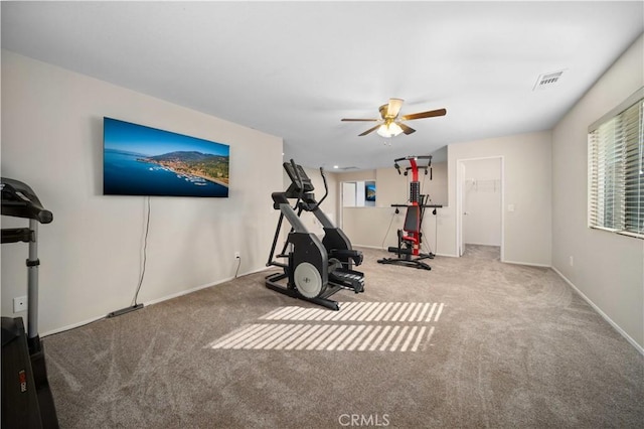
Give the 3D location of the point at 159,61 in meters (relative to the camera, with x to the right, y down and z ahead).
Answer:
(-1.42, -1.33, 2.17)

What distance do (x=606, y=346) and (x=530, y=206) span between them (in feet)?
10.3

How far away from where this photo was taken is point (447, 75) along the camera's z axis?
2377 millimetres

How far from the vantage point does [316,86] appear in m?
2.60

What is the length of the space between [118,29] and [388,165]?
674cm

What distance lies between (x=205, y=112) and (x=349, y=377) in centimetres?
344

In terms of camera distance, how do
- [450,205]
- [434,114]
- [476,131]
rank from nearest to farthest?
1. [434,114]
2. [476,131]
3. [450,205]

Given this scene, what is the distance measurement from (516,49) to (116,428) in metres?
3.63

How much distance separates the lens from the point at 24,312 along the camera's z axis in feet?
6.80

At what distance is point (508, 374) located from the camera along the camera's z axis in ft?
5.35

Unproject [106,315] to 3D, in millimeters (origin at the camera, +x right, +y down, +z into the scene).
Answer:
(-2161, 1012, 2479)

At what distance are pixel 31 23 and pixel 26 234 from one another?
4.77 feet

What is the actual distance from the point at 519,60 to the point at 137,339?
4.04 m

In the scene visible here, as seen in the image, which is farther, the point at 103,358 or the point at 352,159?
the point at 352,159

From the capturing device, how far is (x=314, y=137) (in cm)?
456

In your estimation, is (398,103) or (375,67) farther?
(398,103)

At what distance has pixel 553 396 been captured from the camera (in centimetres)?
144

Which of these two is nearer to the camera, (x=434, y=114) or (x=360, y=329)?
(x=360, y=329)

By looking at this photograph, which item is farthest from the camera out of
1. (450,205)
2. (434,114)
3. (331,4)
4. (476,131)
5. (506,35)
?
(450,205)

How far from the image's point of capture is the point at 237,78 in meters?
2.44

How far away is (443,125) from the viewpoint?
3879 mm

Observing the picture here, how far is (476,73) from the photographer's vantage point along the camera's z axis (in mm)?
2342

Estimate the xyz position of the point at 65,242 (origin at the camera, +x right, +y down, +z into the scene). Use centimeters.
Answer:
(-232, 25, 224)
